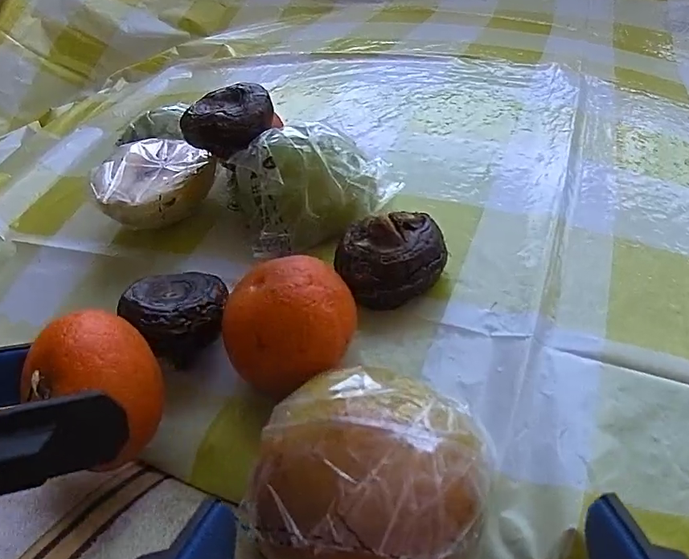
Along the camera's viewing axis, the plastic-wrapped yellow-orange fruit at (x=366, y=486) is 0.096 m out.
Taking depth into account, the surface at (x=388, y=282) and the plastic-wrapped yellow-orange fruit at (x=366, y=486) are 0.076 m apart.
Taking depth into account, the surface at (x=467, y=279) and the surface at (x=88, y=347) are 0.125 m apart.
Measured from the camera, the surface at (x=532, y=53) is 0.332 m away.
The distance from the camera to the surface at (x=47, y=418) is 0.095 m.
